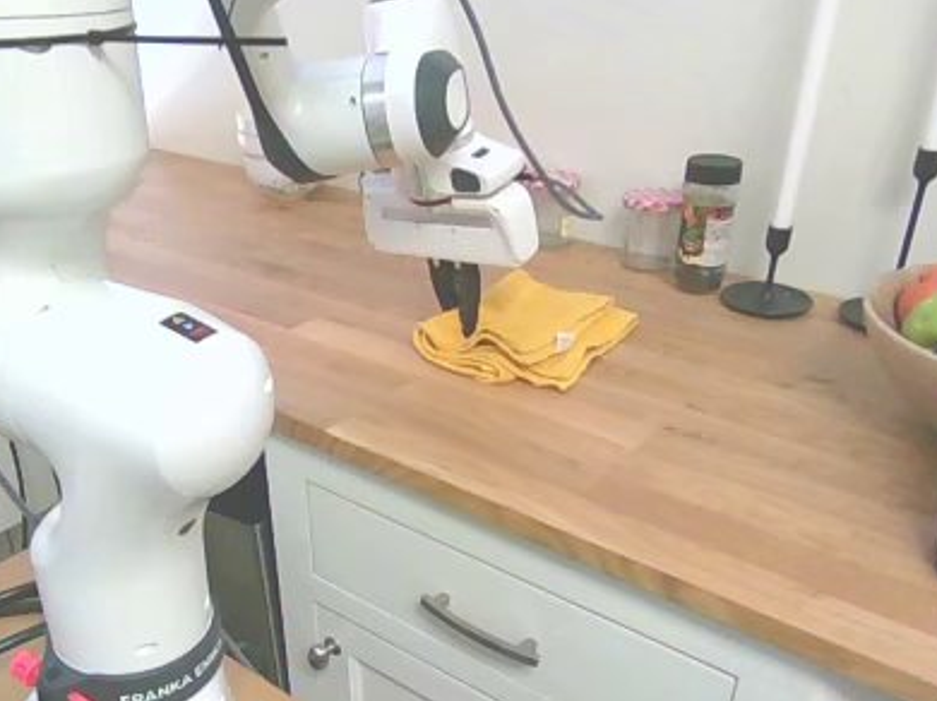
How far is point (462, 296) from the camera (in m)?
0.998
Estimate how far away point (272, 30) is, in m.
0.740
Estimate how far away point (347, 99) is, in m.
0.788
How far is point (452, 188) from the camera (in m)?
0.893
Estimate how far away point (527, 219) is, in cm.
91.0
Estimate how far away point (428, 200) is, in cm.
92.8
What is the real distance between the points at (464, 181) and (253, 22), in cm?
25.6
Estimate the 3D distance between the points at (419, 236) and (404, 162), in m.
0.164
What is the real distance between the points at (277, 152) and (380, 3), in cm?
15.9
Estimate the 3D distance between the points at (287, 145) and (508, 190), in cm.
21.8
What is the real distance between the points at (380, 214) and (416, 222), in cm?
5.0
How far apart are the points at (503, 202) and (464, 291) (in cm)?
12.8
